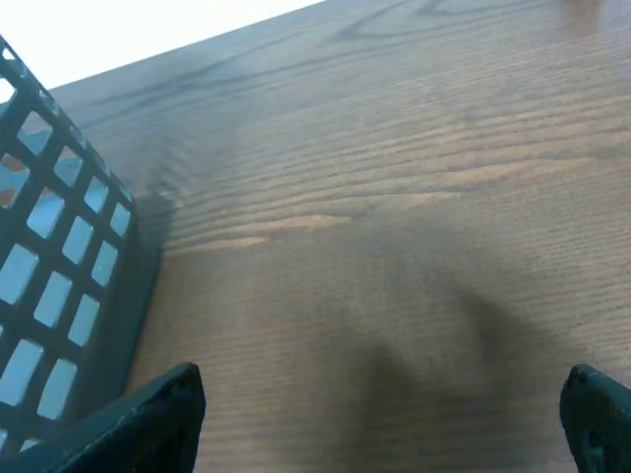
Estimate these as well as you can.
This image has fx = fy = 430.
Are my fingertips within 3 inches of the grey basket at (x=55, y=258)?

No.

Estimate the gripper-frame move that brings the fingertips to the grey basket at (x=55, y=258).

Left by 6.2 inches, down by 1.1 inches and forward by 4.3 inches.

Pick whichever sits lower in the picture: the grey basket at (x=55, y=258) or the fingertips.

The fingertips.

